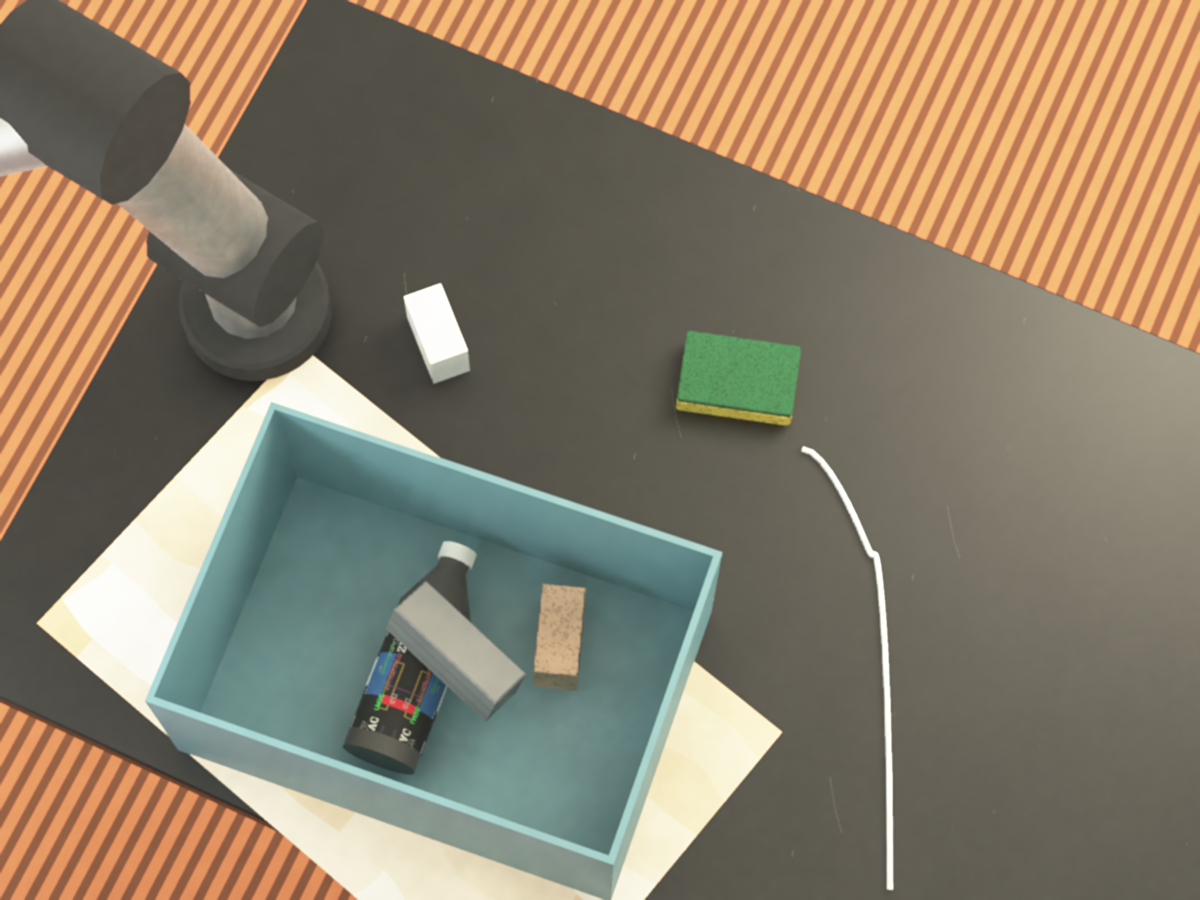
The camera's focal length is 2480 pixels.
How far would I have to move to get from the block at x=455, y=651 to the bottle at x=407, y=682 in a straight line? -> 0.06 meters.
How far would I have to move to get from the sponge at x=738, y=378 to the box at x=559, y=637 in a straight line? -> 0.29 meters.
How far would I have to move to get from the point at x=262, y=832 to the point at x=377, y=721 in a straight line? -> 0.96 meters.
